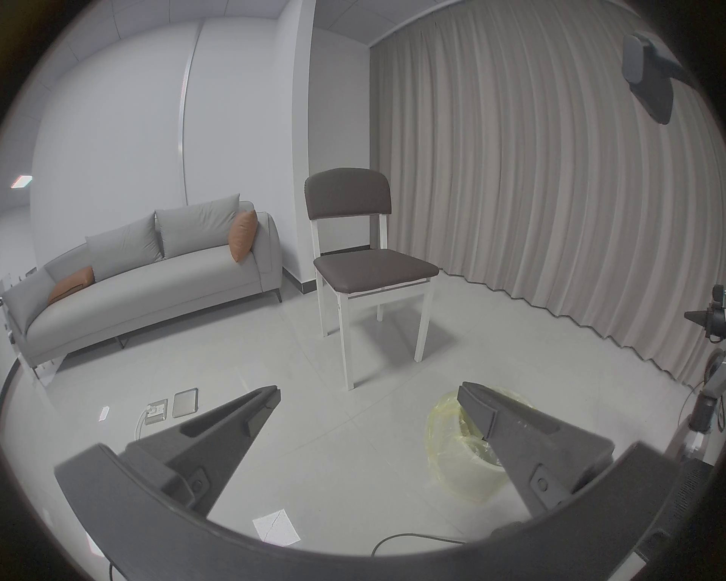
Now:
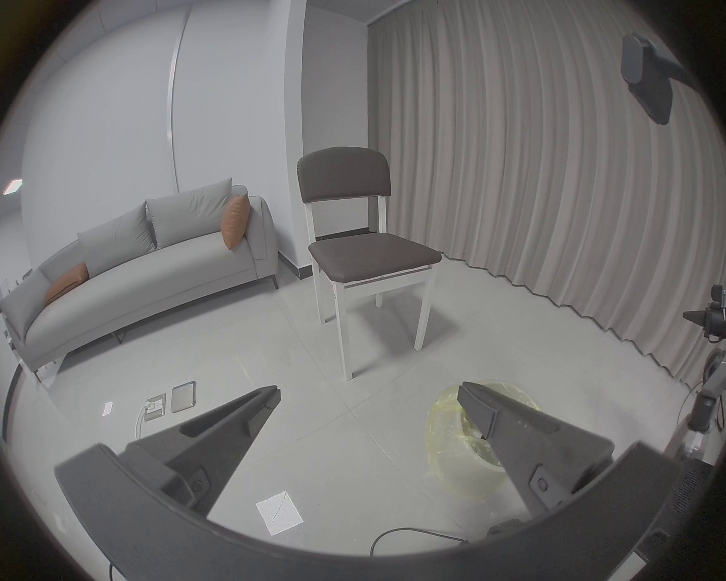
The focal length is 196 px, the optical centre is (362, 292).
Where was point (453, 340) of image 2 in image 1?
[453, 352]
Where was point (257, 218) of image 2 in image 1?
[263, 233]
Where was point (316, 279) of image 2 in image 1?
[319, 293]
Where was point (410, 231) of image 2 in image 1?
[410, 248]
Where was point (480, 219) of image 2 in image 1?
[477, 235]
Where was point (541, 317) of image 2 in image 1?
[539, 328]
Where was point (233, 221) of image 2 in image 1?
[241, 235]
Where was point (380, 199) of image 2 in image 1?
[381, 217]
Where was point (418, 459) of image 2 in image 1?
[419, 465]
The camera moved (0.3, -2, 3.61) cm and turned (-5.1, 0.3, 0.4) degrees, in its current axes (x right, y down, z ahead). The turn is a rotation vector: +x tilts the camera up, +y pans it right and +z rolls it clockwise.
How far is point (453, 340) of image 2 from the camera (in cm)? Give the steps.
Match in image 1: (453, 352)
Lens distortion: too large to triangulate
Depth by eye ~ 87.0 cm
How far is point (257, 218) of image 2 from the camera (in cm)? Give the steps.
Match in image 1: (263, 233)
Lens distortion: too large to triangulate
Depth by eye ~ 102.1 cm
